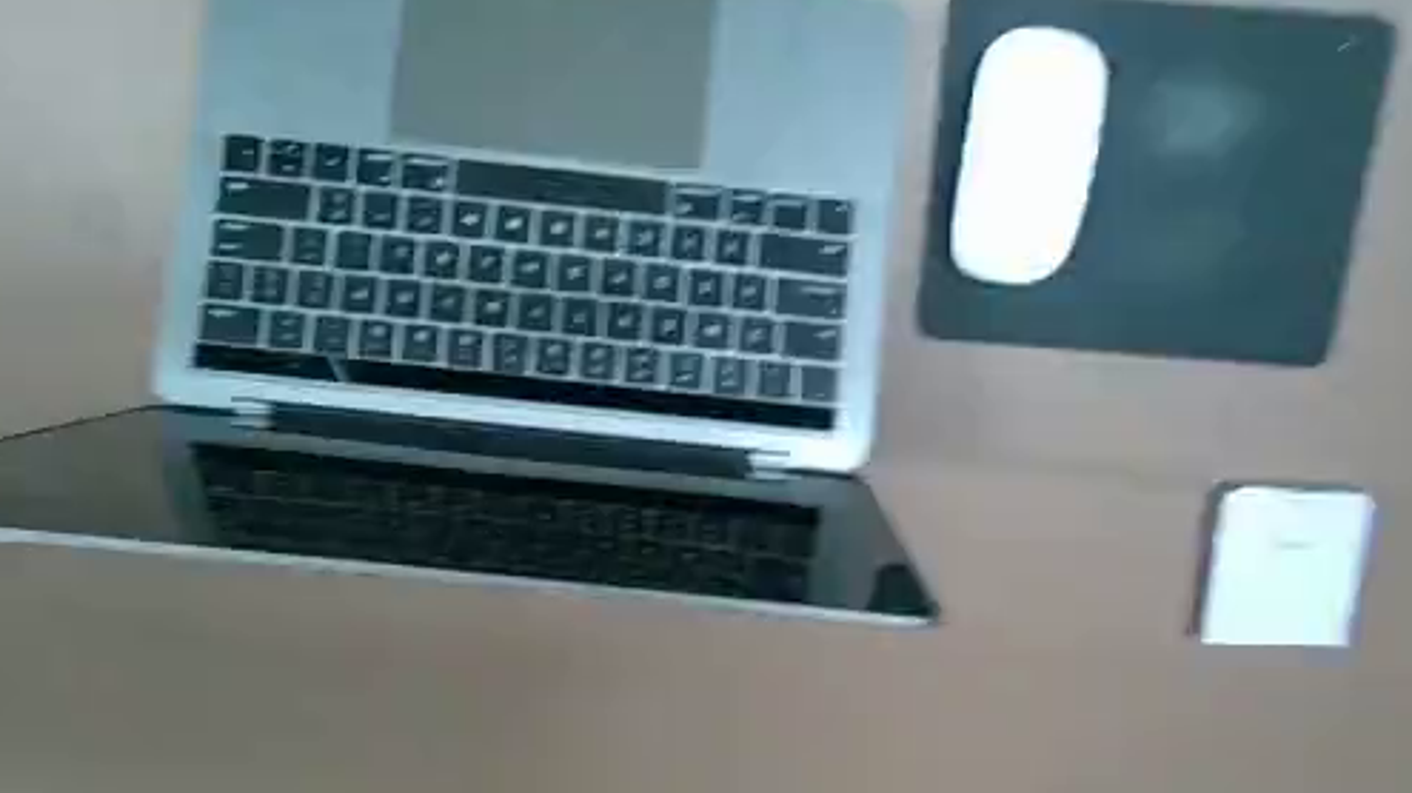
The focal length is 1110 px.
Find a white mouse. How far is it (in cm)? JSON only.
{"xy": [1019, 152], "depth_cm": 49.8}
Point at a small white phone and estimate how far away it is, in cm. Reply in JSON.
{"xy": [1285, 563], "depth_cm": 56.3}
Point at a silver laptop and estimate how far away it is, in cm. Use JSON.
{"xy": [526, 232], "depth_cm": 47.4}
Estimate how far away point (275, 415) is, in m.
0.468
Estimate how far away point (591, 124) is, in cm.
47.6
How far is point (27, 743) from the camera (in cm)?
62.3
